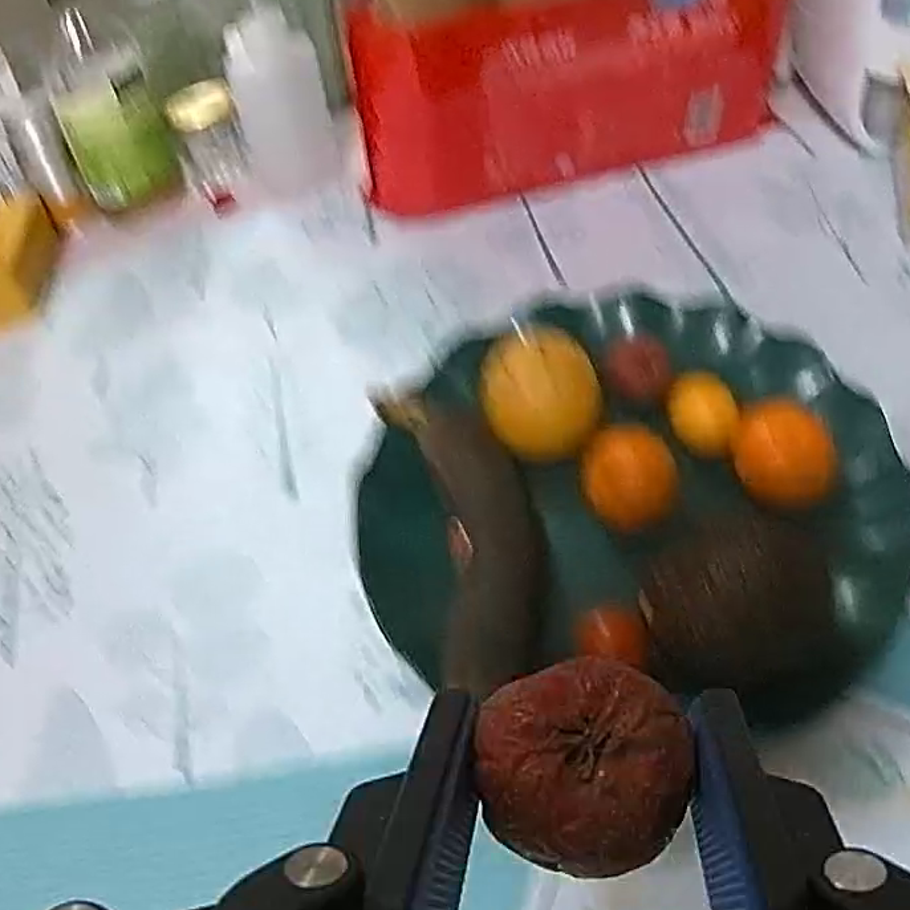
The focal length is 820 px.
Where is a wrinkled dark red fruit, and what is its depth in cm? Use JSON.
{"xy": [584, 763], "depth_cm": 10.4}
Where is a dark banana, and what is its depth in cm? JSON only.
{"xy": [494, 568], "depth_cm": 30.9}
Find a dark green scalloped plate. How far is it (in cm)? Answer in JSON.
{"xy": [869, 449], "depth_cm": 35.6}
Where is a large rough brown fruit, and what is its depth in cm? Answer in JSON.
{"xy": [743, 601], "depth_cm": 27.6}
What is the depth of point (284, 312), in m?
0.448
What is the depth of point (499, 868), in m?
0.279
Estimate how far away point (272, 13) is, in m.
0.433
